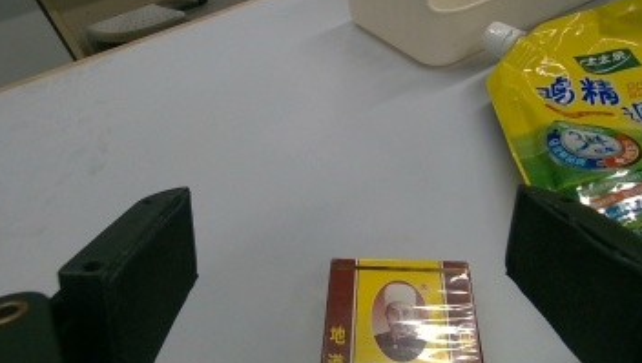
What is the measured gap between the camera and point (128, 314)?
66 mm

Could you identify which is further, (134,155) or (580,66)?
(134,155)

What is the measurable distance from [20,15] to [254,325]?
4.442 ft

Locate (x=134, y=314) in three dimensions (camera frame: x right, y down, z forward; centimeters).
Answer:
(-3.3, 2.3, 6.8)

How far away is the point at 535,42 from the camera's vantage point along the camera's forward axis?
261mm

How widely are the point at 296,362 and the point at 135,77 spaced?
0.304m

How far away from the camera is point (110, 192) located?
10.17 inches

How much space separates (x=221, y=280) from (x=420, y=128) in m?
0.160

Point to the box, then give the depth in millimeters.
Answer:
(403, 340), 149 millimeters

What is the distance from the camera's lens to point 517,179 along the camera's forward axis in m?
0.228

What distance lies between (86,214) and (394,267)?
0.197m

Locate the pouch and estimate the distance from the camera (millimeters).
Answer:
(617,121), 220 millimeters

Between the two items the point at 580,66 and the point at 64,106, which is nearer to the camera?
the point at 580,66

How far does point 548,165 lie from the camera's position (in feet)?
0.667

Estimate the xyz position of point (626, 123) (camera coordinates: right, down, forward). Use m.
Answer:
(0.166, -0.032, 0.218)

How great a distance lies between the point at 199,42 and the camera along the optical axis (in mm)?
394

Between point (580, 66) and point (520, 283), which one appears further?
point (580, 66)

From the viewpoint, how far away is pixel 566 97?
9.28 inches

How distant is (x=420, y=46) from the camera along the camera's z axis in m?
0.303
